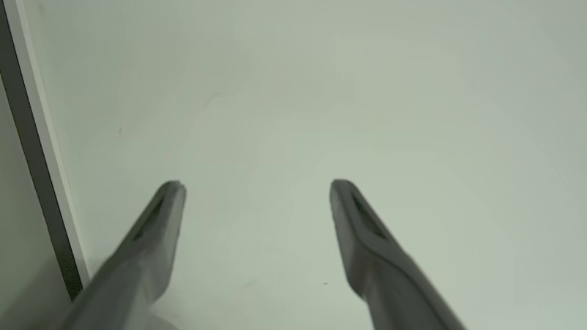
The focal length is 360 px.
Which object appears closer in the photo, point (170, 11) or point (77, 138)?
point (170, 11)

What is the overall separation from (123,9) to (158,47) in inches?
2.99

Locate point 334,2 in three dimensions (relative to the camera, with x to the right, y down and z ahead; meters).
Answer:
(0.058, -0.235, 0.523)

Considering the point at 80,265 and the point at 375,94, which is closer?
the point at 375,94

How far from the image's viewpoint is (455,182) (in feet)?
2.200

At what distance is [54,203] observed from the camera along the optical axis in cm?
67.3

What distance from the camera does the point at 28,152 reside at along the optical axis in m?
0.619

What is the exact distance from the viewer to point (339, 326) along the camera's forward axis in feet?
2.789

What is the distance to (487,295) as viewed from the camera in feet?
2.617

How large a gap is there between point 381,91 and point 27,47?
581 millimetres

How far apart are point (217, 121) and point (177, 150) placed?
0.318ft

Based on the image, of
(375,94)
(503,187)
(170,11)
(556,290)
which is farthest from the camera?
(556,290)

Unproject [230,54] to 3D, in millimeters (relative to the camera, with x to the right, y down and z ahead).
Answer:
(-100, -174, 552)

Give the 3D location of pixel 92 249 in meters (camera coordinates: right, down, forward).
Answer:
(-0.444, 0.188, 0.741)

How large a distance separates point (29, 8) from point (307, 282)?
2.380ft

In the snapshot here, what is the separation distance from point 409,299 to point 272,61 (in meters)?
0.526

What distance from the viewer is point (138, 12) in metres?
0.518

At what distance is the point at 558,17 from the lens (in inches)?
21.39

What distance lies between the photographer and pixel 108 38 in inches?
21.01

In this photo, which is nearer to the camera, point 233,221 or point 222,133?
point 222,133

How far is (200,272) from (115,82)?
439 millimetres

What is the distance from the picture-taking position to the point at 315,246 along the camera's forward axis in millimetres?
737

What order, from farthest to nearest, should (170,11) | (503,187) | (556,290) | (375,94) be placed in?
(556,290), (503,187), (375,94), (170,11)
